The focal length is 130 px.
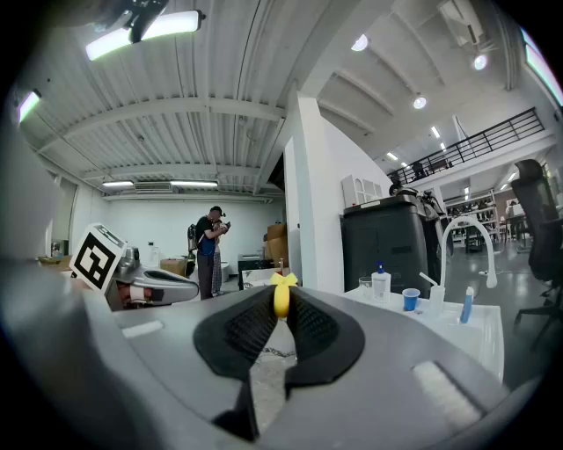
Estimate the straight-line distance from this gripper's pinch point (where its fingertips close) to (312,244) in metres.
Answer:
0.799

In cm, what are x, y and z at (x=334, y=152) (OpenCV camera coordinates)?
(97.7, -128.1, 229.9)

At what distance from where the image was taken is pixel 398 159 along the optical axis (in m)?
4.251

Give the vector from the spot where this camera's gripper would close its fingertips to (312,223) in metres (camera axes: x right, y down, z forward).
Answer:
(0.201, -0.023, 0.766)

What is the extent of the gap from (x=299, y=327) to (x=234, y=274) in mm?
4206

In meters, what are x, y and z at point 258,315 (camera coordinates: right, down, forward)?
(-0.017, 0.065, 0.077)

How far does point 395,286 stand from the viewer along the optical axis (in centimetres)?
61.2

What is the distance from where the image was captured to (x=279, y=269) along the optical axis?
1288 millimetres

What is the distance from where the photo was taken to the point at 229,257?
3.683m

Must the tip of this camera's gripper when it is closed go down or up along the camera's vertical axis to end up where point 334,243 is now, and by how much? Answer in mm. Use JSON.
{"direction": "down", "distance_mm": 122}

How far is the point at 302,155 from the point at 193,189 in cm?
405.0

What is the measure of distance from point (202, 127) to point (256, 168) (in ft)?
5.063

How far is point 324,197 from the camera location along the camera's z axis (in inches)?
36.39

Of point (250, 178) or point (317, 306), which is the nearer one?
point (317, 306)

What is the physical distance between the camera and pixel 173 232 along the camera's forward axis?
10.633 ft

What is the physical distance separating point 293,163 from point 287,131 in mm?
486

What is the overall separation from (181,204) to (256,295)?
4.579m

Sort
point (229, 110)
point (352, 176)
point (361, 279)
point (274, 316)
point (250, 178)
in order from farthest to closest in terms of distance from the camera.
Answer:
point (250, 178), point (352, 176), point (229, 110), point (361, 279), point (274, 316)

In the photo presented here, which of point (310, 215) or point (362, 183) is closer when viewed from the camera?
point (310, 215)

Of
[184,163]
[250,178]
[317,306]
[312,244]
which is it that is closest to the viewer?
[317,306]

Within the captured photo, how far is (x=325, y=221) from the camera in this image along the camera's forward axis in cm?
89.5

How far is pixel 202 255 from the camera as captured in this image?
81.20 inches

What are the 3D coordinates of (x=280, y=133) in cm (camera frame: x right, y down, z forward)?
(-5.2, -125.7, 173.9)

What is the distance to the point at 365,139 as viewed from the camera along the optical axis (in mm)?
4989

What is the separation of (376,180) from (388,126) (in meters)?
3.830

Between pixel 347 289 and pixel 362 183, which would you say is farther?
pixel 362 183

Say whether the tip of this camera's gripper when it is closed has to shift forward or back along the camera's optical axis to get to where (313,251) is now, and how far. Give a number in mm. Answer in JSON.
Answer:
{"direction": "forward", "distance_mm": 751}
